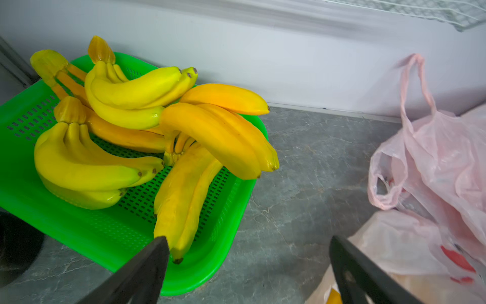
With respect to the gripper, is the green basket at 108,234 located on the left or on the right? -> Left
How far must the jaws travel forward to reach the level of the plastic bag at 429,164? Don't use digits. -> Nine inches
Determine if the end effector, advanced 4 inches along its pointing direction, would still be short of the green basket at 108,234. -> No
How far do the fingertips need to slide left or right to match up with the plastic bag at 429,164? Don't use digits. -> Fifteen inches right
